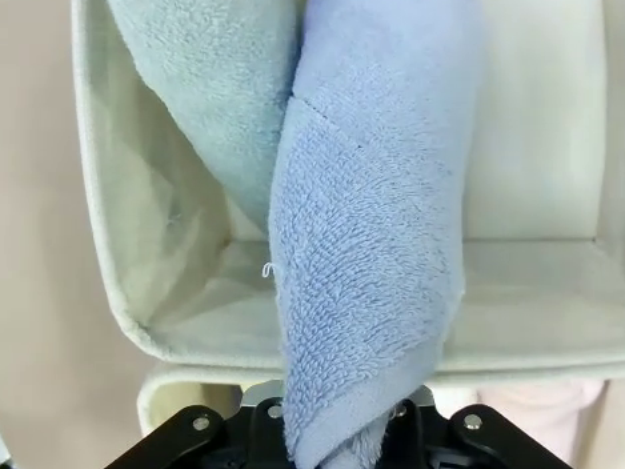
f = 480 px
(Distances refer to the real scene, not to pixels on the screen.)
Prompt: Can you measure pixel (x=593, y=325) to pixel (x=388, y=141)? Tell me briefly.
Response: It's about 155 mm.

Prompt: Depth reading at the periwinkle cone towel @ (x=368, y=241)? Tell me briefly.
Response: 107 mm or so.

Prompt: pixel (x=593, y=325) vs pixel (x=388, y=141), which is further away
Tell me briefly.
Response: The farther one is pixel (x=593, y=325).

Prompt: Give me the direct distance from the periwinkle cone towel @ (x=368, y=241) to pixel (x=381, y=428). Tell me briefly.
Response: Approximately 41 mm.

